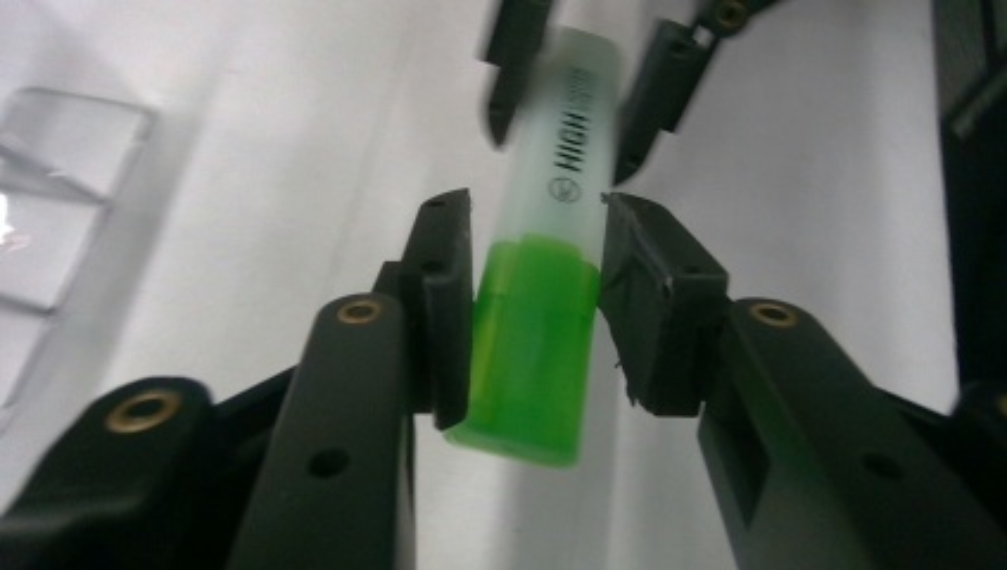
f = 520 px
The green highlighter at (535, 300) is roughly 0.019 meters across.
